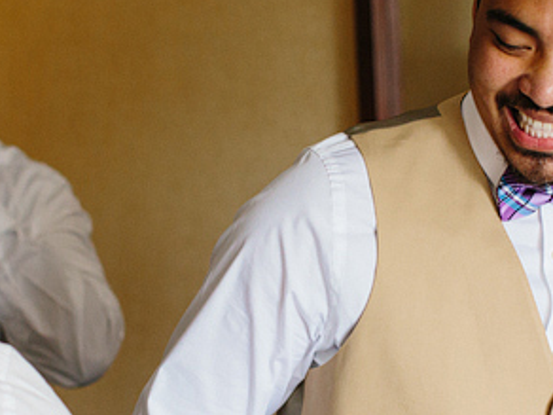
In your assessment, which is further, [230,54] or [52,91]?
[52,91]

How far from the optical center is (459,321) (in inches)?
50.7

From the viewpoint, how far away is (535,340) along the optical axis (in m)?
1.29

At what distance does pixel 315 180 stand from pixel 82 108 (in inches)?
75.9

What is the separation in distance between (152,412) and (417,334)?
0.97 feet

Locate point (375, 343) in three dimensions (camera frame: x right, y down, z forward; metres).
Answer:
(0.10, 0.14, 1.29)

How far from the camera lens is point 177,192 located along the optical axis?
2.90 metres

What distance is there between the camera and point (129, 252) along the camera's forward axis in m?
3.04

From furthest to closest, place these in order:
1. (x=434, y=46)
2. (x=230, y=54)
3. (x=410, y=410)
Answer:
(x=230, y=54) → (x=434, y=46) → (x=410, y=410)

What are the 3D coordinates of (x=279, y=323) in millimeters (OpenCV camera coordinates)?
(3, 120, 1304)

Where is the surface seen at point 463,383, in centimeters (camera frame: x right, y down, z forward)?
(19, 18, 127)

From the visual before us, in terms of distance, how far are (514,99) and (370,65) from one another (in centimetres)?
113

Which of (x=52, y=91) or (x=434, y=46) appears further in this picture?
(x=52, y=91)

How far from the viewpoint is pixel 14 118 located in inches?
135

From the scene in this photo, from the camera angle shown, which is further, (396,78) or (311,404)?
(396,78)

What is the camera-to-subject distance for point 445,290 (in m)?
1.29

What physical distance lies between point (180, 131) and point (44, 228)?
66 centimetres

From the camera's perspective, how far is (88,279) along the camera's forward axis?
2.23 m

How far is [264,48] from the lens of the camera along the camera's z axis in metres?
2.70

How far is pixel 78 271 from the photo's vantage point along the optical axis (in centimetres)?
223

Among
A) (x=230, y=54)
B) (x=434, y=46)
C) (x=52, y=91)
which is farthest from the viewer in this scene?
(x=52, y=91)

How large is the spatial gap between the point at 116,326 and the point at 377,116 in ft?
2.07

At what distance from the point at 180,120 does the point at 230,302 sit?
1613 mm
